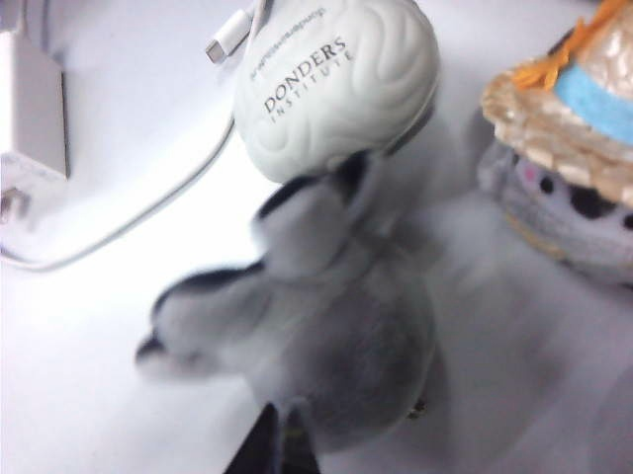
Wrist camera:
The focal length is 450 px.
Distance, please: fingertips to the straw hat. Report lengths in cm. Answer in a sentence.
The straw hat sits 8.9 cm from the gripper's fingertips.
